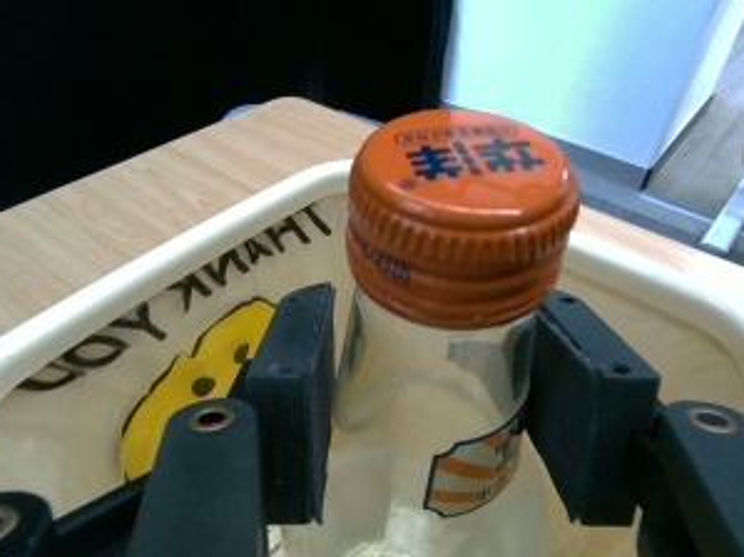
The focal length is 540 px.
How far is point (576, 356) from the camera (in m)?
0.078
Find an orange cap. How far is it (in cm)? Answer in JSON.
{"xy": [464, 192], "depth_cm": 6.7}
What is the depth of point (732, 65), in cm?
254.0
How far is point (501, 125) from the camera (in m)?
0.079
